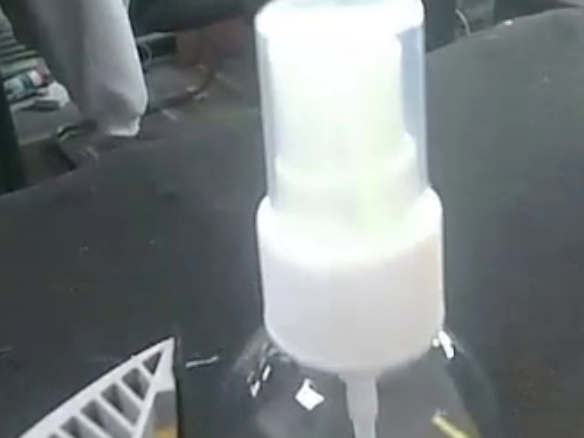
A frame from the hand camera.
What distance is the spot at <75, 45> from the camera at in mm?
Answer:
1758 millimetres
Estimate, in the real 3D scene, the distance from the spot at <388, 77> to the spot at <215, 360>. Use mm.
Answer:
188 millimetres
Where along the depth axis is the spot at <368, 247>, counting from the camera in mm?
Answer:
90 millimetres
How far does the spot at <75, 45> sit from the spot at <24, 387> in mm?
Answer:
1613 millimetres
